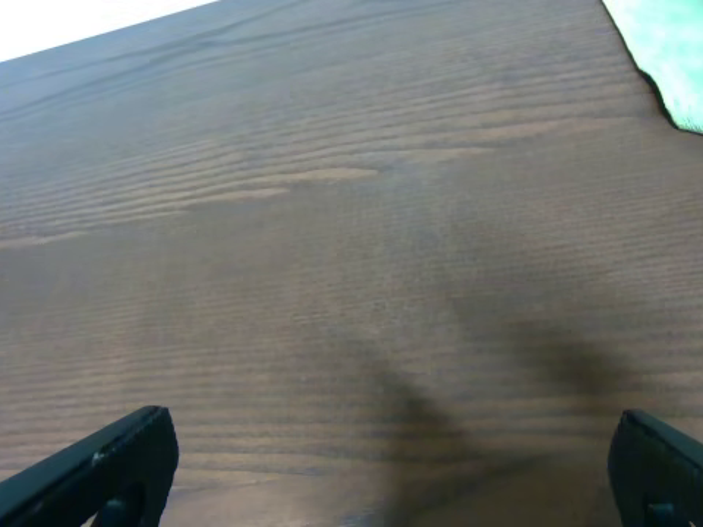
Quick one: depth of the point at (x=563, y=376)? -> Looks like 19.6 cm.
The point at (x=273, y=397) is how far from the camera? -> Depth: 23.3 cm.
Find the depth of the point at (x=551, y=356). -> It's 20.2 cm away.
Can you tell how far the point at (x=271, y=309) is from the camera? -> The camera is 26.5 cm from the point at (x=271, y=309).
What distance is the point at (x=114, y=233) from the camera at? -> Its depth is about 34.8 cm.
